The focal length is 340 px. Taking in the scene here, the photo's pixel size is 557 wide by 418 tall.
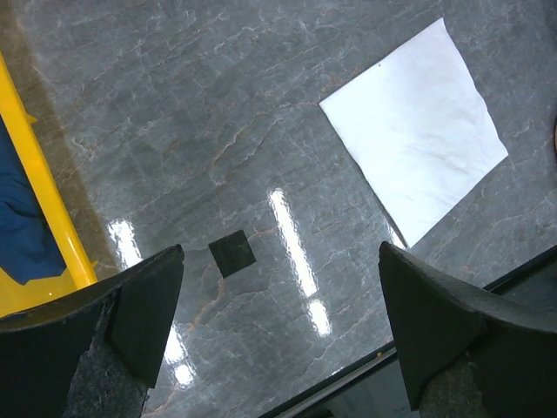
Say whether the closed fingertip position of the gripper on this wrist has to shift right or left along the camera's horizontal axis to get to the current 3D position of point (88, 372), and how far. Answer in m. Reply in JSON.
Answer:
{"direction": "left", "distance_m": 0.044}

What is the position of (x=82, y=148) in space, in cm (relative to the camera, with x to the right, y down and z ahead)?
(-17.4, -5.3, 29.3)

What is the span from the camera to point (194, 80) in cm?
32.2

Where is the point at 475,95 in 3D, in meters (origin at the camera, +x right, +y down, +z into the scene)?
(0.248, -0.148, 0.437)

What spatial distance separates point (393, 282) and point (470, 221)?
14.61 inches

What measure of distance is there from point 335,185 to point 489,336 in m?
0.31

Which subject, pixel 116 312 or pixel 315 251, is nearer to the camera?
pixel 116 312

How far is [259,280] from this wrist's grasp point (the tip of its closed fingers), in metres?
0.21

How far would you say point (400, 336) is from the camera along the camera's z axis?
12.3cm

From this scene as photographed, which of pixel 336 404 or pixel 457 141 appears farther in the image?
pixel 457 141

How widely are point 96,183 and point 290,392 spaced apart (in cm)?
28.6

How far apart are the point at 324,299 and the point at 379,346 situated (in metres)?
0.10

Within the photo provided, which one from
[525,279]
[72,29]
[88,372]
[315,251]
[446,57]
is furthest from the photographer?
[525,279]

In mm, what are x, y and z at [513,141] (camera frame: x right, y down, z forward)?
(316, -95, 465)

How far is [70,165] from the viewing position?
0.29 m

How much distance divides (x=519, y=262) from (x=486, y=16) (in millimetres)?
335

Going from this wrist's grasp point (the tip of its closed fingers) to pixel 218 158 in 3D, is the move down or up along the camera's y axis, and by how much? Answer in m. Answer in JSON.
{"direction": "up", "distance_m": 0.069}

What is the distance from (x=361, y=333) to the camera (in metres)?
0.39

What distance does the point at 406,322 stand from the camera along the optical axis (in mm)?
117

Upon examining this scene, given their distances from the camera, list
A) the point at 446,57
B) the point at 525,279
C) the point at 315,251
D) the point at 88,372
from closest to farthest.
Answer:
the point at 88,372, the point at 315,251, the point at 446,57, the point at 525,279

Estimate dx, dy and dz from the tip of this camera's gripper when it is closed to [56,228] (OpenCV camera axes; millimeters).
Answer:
(-156, -6, 85)

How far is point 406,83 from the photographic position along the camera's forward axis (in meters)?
0.40

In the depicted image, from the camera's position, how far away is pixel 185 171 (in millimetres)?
322

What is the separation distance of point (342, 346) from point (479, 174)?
0.28 m

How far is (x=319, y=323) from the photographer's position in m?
0.37

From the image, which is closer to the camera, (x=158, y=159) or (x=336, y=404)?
(x=158, y=159)

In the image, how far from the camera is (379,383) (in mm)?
400
